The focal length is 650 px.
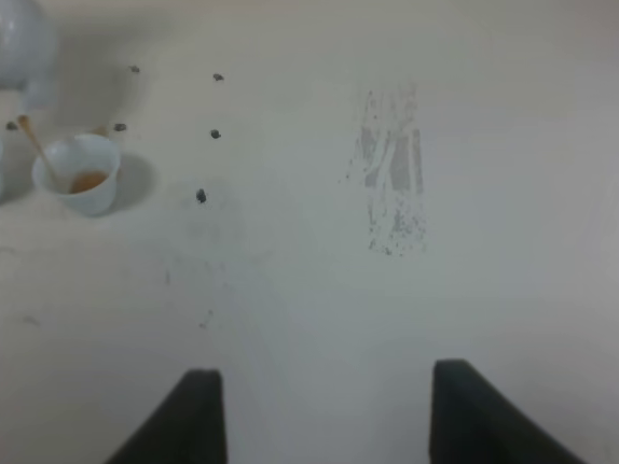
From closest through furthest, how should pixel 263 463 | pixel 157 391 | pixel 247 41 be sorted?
pixel 263 463 → pixel 157 391 → pixel 247 41

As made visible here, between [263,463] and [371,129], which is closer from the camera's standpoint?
[263,463]

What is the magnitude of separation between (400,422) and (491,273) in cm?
12.2

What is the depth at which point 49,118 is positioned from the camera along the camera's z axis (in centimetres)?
53.7

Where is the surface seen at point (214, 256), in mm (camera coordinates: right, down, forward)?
(-66, 17, 445)

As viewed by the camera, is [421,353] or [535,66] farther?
[535,66]

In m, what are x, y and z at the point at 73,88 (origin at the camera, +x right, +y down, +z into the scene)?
(-0.203, -0.124, 0.560)

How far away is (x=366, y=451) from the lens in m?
0.360

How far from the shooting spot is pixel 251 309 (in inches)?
16.47

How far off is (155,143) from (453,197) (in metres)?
0.235

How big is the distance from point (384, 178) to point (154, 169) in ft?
0.577

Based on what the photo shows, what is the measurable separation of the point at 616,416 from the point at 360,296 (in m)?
0.322

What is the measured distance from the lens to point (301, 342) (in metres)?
0.402

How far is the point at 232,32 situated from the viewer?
1.988 ft

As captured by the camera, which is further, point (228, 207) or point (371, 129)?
point (371, 129)

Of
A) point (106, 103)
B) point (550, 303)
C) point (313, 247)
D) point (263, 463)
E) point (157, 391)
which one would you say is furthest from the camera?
point (106, 103)

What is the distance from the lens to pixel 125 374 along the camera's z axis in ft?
1.289

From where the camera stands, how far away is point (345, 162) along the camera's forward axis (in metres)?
0.498

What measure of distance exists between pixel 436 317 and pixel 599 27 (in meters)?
0.351

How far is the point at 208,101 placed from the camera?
546 mm

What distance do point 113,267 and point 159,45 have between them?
0.815 ft

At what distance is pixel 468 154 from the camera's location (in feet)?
1.639

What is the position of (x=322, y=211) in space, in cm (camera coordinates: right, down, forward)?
(1.0, -1.5, 46.8)
